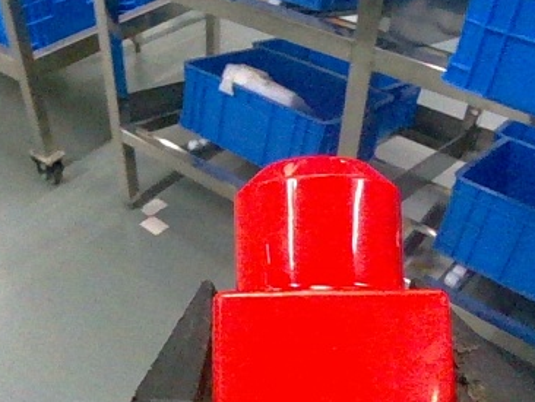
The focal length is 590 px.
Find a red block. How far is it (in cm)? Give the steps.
Location: (332, 393)
Edge pixels: (211, 354), (452, 354)
Size in pixels = 452 - 211 = 241 px
Actual size: about 3.1 cm
Depth = focal length * actual size / size in pixels = 590 * 3.1 / 241 = 7.6 cm
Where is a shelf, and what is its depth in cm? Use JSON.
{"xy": [369, 43], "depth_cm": 89.0}
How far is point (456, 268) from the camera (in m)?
1.129
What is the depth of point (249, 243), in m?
0.088
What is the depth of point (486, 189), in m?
1.046
